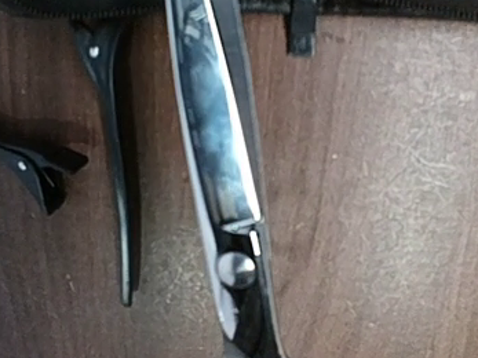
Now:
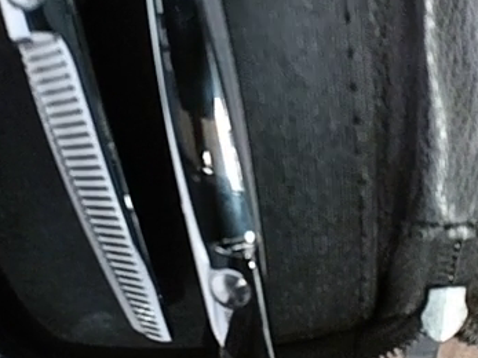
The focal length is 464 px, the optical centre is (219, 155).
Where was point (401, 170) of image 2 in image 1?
out of view
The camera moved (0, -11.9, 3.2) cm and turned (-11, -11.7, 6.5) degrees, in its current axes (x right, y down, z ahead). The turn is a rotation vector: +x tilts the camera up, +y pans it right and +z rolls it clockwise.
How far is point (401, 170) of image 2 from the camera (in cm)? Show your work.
Same point in image 1: out of view, so can't triangulate
Depth ~ 7.3 cm
